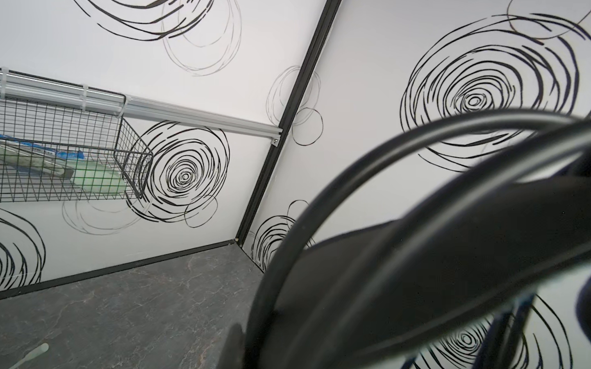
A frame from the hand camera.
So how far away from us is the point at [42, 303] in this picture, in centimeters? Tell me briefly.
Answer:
The distance between the lens and the point at [42, 303] is 50.6 cm.
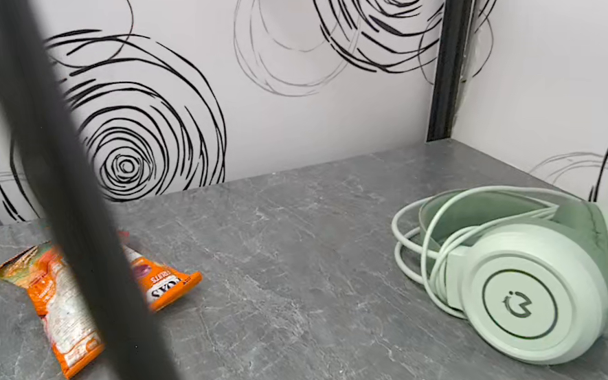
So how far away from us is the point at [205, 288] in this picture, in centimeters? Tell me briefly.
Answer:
The distance between the lens and the point at [205, 288] is 43.5 cm.
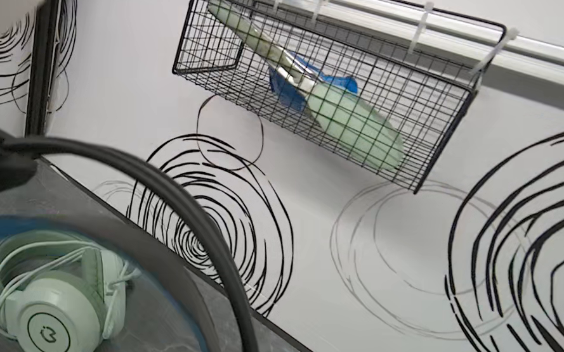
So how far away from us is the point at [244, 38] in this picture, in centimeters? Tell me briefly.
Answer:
The distance between the lens and the point at [244, 38] is 42.3 cm.
